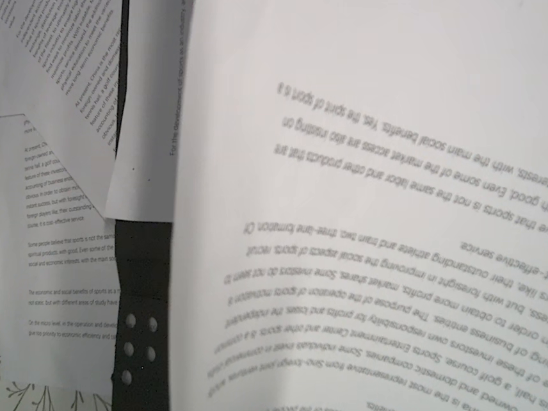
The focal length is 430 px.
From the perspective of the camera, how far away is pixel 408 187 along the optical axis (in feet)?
0.518

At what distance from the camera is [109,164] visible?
0.249 m

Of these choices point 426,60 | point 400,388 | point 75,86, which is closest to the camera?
point 426,60

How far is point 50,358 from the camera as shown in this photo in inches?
10.19

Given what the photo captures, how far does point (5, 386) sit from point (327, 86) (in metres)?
0.292

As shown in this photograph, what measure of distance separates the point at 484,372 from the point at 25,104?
29.6 centimetres

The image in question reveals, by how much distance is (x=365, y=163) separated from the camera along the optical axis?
15.4cm

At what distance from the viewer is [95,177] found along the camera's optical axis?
9.94 inches

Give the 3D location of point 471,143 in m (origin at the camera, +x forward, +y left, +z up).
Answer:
(0.158, -0.060, 0.018)

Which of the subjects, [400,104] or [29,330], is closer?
[400,104]

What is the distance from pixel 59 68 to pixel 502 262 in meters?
0.263

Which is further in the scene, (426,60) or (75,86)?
(75,86)

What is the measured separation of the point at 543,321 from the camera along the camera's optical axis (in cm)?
16.9

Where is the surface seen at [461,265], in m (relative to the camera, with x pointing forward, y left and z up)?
(0.165, -0.061, -0.019)

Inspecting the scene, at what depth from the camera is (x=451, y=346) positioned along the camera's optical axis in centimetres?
17.0

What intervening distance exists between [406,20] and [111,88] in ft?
0.570

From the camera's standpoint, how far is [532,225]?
164 mm

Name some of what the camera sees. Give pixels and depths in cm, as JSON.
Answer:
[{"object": "files", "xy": [490, 162], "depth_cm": 16.0}]
